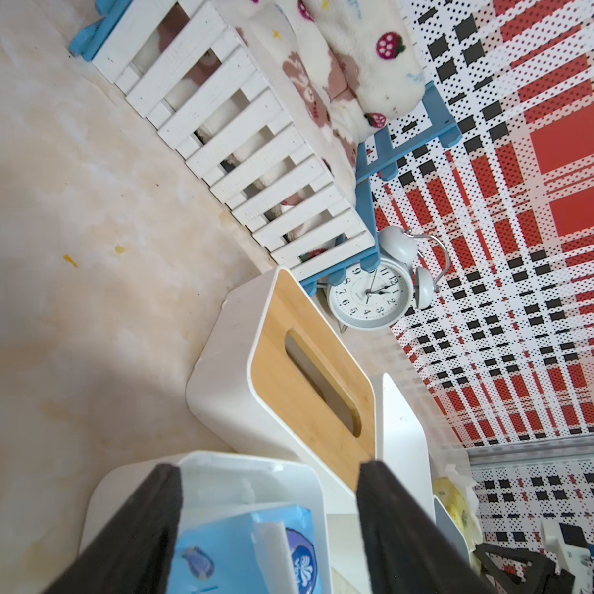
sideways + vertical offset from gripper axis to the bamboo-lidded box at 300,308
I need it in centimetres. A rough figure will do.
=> right by 3; down by 5
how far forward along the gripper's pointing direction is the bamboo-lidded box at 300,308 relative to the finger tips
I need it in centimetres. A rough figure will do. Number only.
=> 18
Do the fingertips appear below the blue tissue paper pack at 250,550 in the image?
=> no
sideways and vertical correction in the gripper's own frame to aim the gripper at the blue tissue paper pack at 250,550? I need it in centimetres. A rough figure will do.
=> left by 1; down by 7
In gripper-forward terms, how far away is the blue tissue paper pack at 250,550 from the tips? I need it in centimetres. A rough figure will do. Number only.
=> 2
